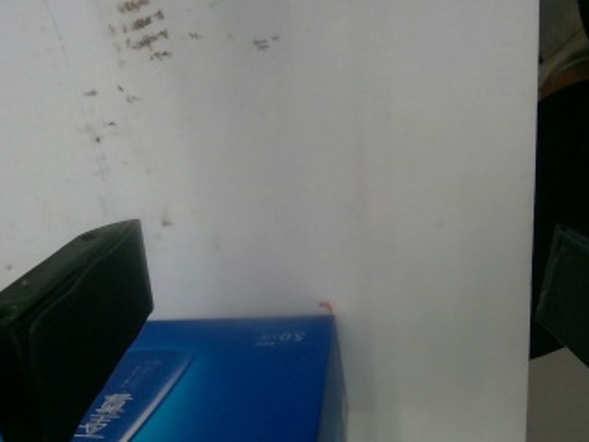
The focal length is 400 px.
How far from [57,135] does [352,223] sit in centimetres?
22.3

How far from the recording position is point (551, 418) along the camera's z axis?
1114 mm

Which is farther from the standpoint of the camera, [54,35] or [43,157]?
[43,157]

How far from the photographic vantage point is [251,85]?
0.260m

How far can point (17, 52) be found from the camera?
0.279 m

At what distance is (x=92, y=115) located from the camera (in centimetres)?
28.4

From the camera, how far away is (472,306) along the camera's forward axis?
28.4 cm

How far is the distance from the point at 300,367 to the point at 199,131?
0.555ft

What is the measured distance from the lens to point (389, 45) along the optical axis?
9.42 inches

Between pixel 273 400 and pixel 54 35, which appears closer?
pixel 273 400

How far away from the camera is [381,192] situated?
0.880 ft

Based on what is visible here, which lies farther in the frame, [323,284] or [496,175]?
[323,284]

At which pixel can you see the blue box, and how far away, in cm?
(227, 382), 24.5 cm

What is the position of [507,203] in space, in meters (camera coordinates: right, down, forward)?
(0.139, -0.011, 0.257)

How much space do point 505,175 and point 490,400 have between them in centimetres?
17.9

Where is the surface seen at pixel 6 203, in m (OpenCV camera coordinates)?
(-0.228, -0.014, 0.320)

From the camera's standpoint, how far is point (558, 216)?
37.6 cm

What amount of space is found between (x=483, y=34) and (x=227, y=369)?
25.7 cm
